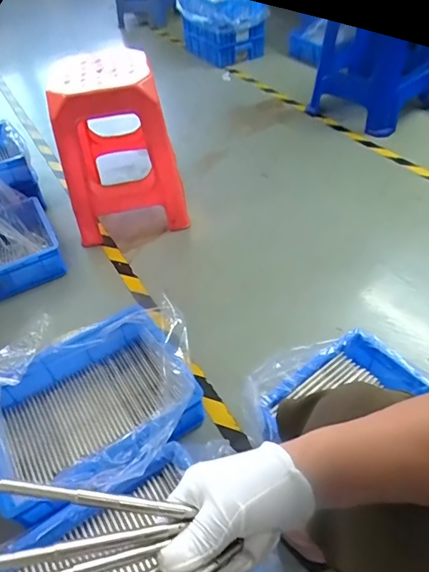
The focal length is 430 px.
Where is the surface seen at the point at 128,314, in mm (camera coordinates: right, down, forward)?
(-198, 65, 992)

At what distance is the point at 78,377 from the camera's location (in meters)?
1.038

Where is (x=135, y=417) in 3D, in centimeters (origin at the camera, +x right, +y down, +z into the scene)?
(-17.1, 28.5, 93.6)

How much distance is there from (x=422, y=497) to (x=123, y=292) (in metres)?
1.044

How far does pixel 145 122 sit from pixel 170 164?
15.2 cm

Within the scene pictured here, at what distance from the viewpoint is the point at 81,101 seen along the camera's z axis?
1.156m

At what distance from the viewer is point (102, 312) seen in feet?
4.227

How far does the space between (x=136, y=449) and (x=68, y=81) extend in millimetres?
1051

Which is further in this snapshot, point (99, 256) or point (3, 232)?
point (99, 256)

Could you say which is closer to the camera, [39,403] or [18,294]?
[39,403]

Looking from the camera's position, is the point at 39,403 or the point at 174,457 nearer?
the point at 174,457

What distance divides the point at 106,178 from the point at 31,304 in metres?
0.827

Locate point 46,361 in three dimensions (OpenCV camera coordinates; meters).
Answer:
(-0.386, 0.174, 0.992)

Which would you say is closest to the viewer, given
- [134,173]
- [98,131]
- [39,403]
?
[39,403]

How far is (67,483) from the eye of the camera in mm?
743

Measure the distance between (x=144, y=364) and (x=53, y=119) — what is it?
72.1 cm

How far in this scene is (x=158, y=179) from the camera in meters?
1.398

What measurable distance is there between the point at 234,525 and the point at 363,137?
1829 mm

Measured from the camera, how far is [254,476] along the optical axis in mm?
297

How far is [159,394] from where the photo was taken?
0.969 meters

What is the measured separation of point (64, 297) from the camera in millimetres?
1302

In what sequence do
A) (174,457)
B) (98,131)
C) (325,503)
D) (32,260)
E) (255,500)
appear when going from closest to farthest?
(255,500), (325,503), (174,457), (32,260), (98,131)

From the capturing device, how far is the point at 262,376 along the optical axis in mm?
889
